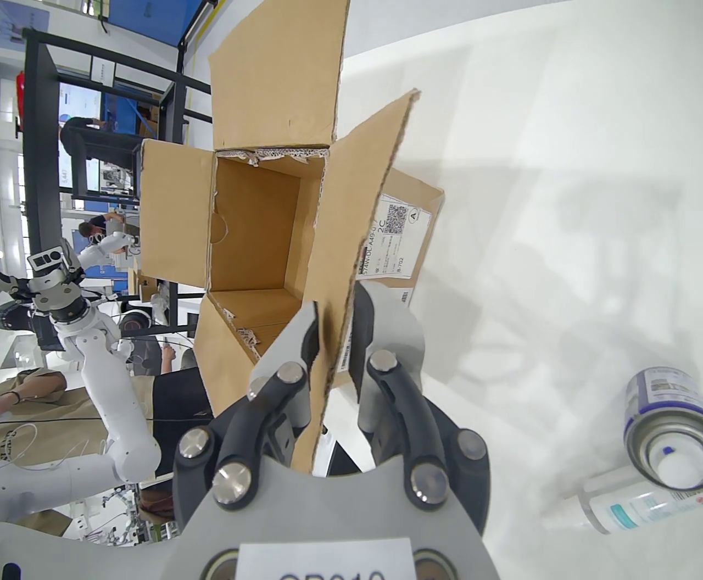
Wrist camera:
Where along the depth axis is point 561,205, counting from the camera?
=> Around 0.216 m
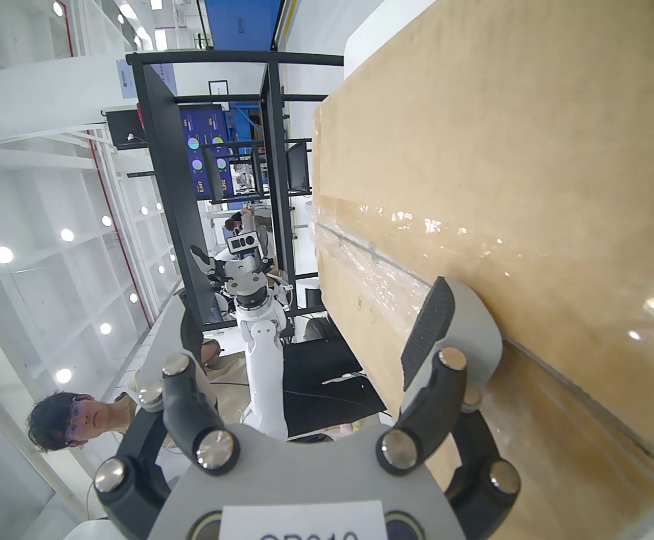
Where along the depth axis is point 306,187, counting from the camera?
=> Around 1.682 m
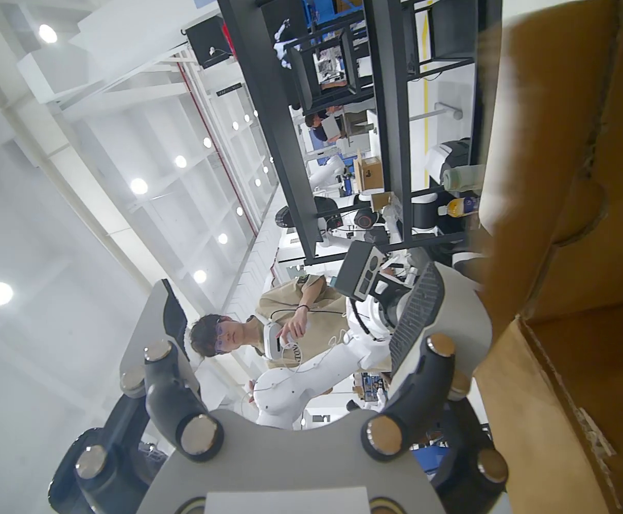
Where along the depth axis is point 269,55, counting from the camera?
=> Around 0.764 m
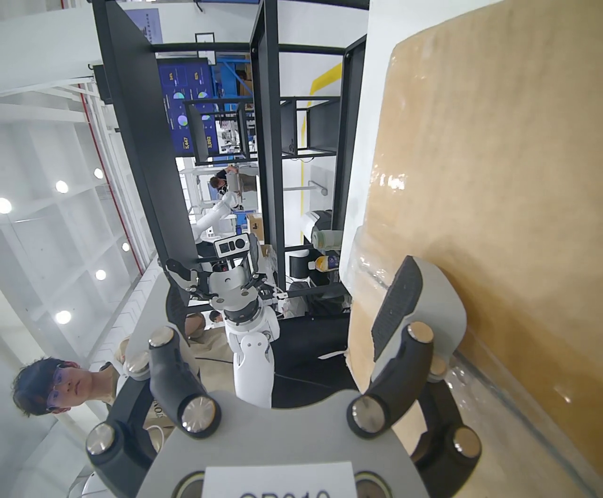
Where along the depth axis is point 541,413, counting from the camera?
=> Around 0.069 m
